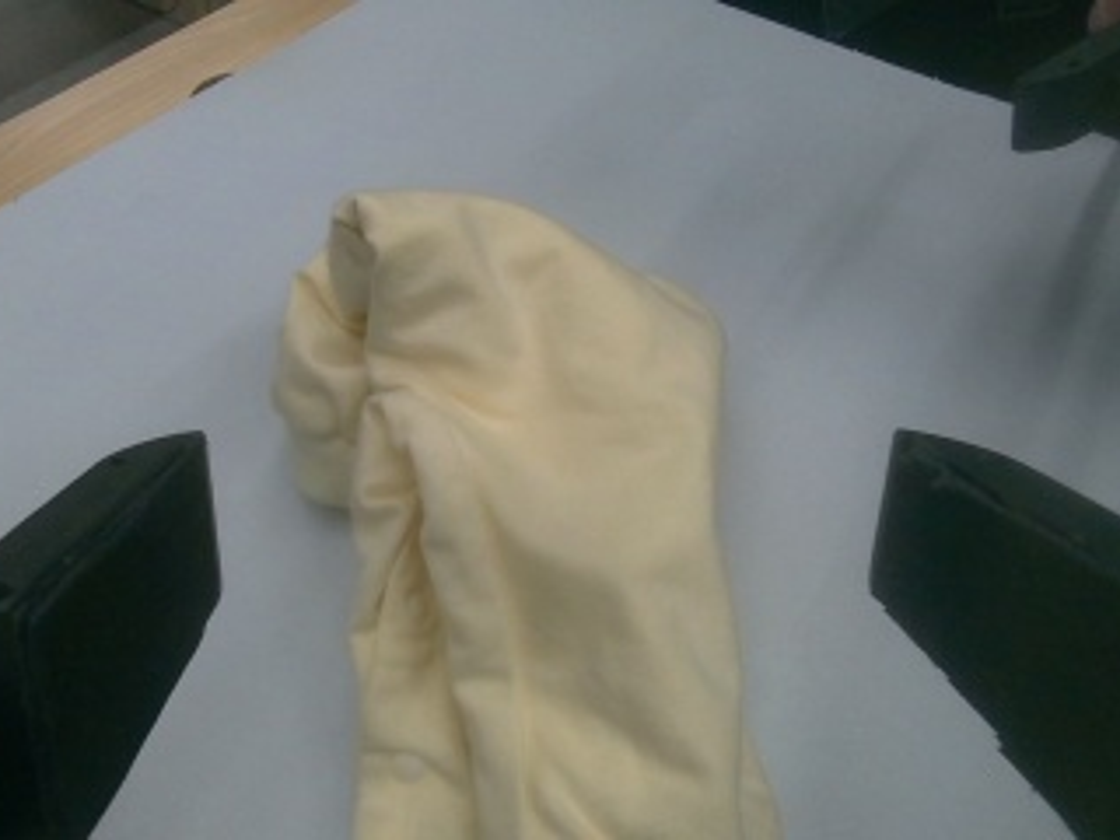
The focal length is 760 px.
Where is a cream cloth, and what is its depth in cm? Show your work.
Position in the image: (498, 372)
Edge pixels: (359, 541), (713, 498)
Size in pixels = sqrt((713 - 359)**2 + (541 - 498)**2) = 357 px
True size ~ 10.0 cm
Depth = focal length * true size / size in pixels = 760 * 10.0 / 357 = 21.3 cm
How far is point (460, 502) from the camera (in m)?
0.198
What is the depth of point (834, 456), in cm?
29.0
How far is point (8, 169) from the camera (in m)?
0.418
